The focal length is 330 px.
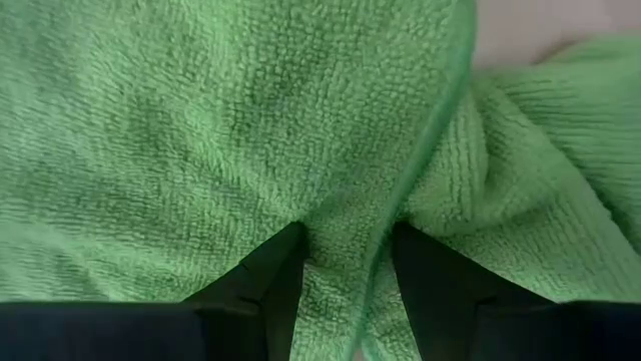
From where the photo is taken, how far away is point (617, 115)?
9.5 centimetres

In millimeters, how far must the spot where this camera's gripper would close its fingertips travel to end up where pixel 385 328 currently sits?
38

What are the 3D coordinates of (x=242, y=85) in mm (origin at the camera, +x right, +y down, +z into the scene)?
(-23, -28, 95)

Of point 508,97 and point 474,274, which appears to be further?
point 508,97

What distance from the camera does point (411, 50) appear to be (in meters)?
0.091

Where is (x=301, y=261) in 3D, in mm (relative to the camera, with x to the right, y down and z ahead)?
(-6, 24, 100)

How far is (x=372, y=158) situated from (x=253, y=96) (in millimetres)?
40

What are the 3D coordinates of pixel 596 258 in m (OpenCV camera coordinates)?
(0.086, 0.024, 0.101)

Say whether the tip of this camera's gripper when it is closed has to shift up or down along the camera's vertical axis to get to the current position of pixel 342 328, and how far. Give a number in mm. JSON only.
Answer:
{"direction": "down", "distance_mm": 33}

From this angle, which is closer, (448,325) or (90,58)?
(448,325)

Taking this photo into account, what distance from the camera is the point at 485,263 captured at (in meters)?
0.106

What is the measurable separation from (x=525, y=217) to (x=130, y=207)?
0.128m

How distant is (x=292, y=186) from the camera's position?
104 mm

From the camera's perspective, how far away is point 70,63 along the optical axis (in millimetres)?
97

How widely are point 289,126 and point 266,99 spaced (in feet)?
0.034

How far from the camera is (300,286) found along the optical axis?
10.0 cm

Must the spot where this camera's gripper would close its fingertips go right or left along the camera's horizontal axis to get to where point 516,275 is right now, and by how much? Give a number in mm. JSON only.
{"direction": "right", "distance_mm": 54}

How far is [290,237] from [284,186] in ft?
0.066

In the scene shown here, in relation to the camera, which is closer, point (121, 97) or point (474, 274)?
point (474, 274)

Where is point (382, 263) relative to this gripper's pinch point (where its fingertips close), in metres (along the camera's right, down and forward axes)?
(0.011, 0.009, 0.004)

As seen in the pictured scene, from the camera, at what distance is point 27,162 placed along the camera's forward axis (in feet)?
0.340

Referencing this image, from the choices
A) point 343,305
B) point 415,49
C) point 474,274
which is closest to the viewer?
point 474,274

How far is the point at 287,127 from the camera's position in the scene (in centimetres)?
10.0

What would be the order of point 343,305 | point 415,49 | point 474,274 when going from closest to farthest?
1. point 474,274
2. point 415,49
3. point 343,305

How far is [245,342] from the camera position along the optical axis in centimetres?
4.7

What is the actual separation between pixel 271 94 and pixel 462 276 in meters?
0.070

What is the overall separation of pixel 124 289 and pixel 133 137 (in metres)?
0.056
